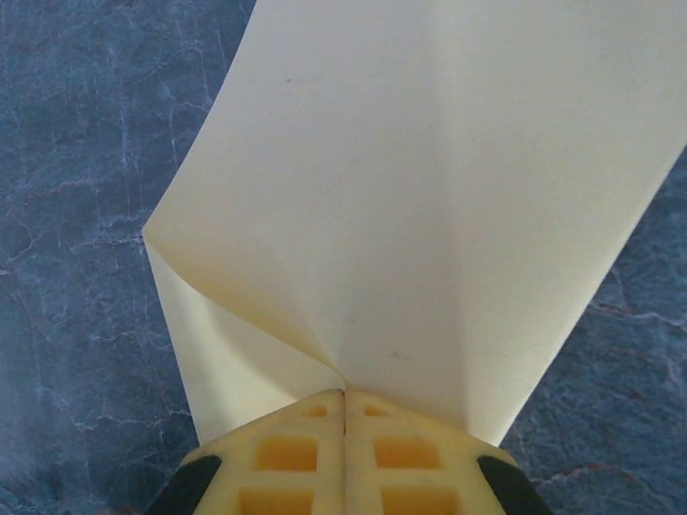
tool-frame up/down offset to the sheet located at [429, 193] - 46 millimetres up.
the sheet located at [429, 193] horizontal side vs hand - Right.
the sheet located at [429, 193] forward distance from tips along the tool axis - 14 millimetres.
